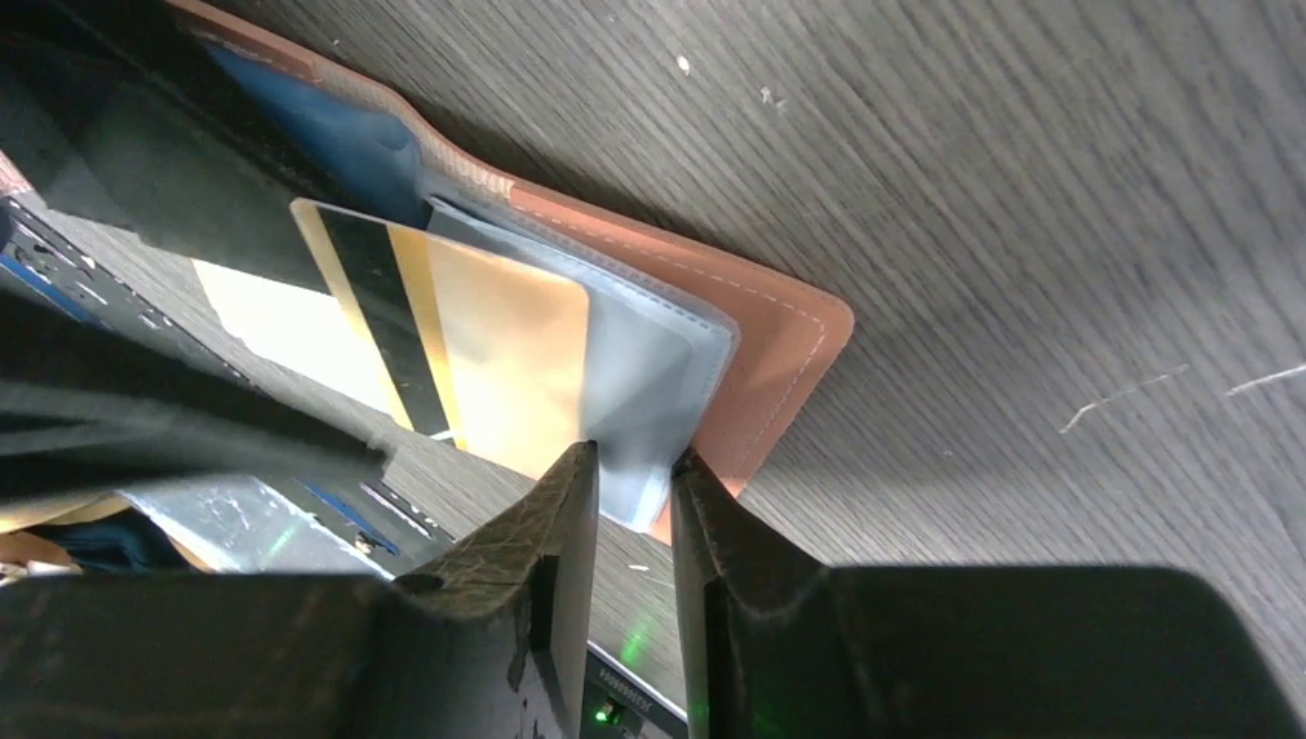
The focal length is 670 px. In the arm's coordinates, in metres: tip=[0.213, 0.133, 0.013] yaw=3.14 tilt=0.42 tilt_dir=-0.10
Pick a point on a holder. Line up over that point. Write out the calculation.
Holder: pixel (769, 331)
Going straight down, the gripper lands at: (631, 458)
Offset right in the image: about 0.025 m
Offset up in the image: about 0.048 m
Image right, in the arm's axes = (cos(yaw), sin(yaw)) = (cos(3.14), sin(3.14)) = (-1.000, 0.002)
Image up, in the arm's axes = (-sin(yaw), cos(yaw)) = (-0.002, -1.000)
Move = offset right * image right + offset up * image up = 0.025 * (-1.000, 0.002) + 0.048 * (-0.002, -1.000) = (-0.025, -0.048) m
Target = tip + move = (0.213, 0.133) + (-0.025, -0.048) = (0.188, 0.085) m
Length of the move = sqrt((-0.025)^2 + (-0.048)^2) = 0.054 m
Lined up before the move (within 0.02 m)? 0.054 >= 0.02, so no
